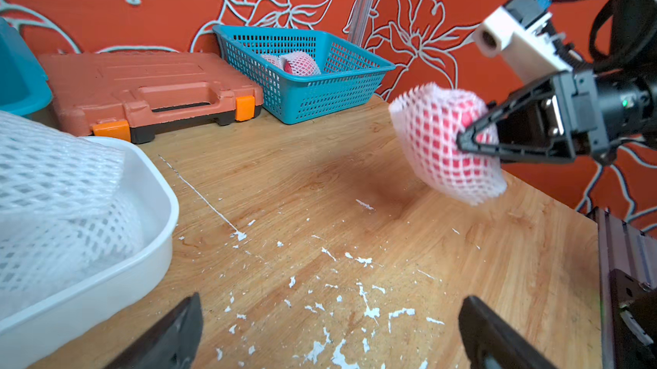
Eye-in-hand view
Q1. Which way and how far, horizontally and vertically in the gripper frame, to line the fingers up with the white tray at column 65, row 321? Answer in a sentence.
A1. Aligning the claw with the white tray at column 65, row 321 in the gripper's frame takes 170 mm to the left and 71 mm down.

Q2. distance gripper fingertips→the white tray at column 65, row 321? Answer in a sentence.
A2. The straight-line distance between the gripper tips and the white tray at column 65, row 321 is 189 mm.

